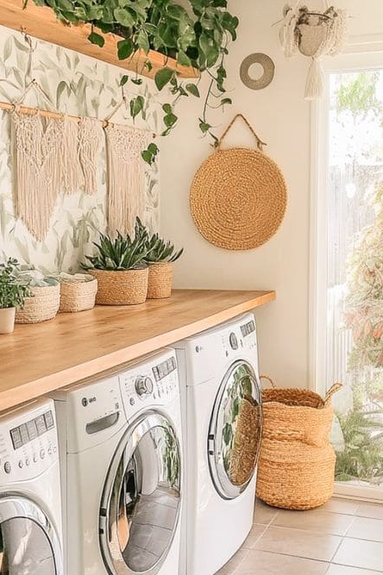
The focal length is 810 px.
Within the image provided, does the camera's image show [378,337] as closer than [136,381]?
No

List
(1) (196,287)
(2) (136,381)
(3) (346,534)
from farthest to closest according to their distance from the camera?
(1) (196,287), (3) (346,534), (2) (136,381)

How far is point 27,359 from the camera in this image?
2.09 metres

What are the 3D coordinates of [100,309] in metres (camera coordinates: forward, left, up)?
(3.12, 0.35, -0.09)

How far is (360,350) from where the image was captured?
3.81 m

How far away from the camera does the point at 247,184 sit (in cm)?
387

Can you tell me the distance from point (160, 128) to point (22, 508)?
266cm

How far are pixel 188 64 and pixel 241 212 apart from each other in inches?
29.0

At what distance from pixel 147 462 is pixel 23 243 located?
40.7 inches

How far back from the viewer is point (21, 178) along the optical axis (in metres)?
2.86

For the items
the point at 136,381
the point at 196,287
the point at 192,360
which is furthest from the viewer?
the point at 196,287

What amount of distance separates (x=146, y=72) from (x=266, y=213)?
846 mm

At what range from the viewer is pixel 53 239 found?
3123 mm

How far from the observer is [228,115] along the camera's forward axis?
12.8 ft

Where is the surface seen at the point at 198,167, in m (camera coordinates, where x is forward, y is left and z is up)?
(3.97, -0.03, 0.58)

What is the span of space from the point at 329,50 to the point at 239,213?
827 mm

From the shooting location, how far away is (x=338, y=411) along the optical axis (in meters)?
3.88

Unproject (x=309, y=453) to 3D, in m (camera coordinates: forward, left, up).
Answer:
(3.59, -0.52, -0.74)

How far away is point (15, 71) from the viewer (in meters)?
2.86

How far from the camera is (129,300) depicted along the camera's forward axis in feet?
10.7

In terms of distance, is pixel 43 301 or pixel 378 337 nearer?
pixel 43 301

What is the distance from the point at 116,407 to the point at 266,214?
1890 mm

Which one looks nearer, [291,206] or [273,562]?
[273,562]
